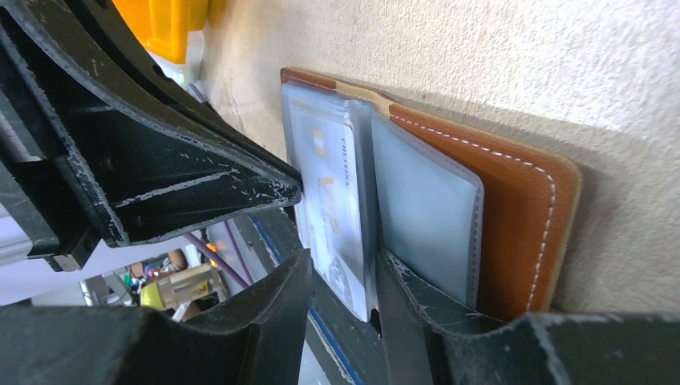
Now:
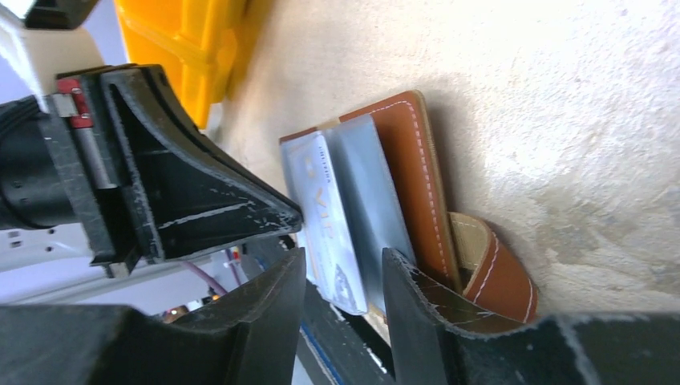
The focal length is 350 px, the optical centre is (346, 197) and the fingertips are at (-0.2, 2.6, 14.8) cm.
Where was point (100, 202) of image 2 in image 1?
[22, 180]
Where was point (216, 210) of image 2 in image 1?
[190, 182]
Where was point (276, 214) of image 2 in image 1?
[268, 184]
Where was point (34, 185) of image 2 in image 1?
out of view
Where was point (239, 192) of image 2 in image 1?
[218, 158]
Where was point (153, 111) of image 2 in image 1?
[78, 49]
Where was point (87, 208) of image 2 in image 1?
[6, 188]
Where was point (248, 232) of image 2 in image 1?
[234, 205]
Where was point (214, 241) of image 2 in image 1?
[192, 217]
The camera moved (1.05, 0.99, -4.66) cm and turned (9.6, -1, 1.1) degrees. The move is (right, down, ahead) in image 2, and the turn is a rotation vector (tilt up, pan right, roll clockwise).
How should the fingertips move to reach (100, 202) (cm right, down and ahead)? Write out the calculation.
Same point in image 1: (22, 180)
Lens distortion: small
With the camera's turn undone = (22, 180) rotated by (-9.6, 1, -1.1) degrees = (31, 245)
Disparity in x = 31 - 100 = -69 px
Pixels from centre = 31 - 346 = -315 px
Depth = (focal length * move right - pixels from centre * move ahead) / disparity = (350 * 1.05 - (-315) * (-4.66)) / (-69) = (367.5 - 1467.9) / (-69) = -1100.4 / (-69) = 15.9 cm
Right of the camera = (x - centre x) * depth / focal length = (100 - 346) * 15.9 / 350 = -11.2 cm
Down from the camera = (y - centre y) * depth / focal length = (202 - 197) * 15.9 / 350 = 0.2 cm
From the fingertips = (right, down, depth) - fingertips = (-11.2, 0.2, 15.9) - (-0.2, 2.6, 14.8) = (-11.0, -2.4, 1.1) cm
Between the fingers? no
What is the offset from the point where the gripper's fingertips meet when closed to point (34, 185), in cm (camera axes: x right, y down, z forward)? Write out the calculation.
Same point in image 1: out of view, so can't triangulate
Estimated depth: about 16.1 cm
Right of the camera: about -14.6 cm
Down from the camera: about -0.6 cm
From the fingertips = (right, down, depth) - fingertips = (-14.6, -0.6, 16.1) - (-0.2, 2.6, 14.8) = (-14.4, -3.2, 1.3) cm
Between the fingers? no
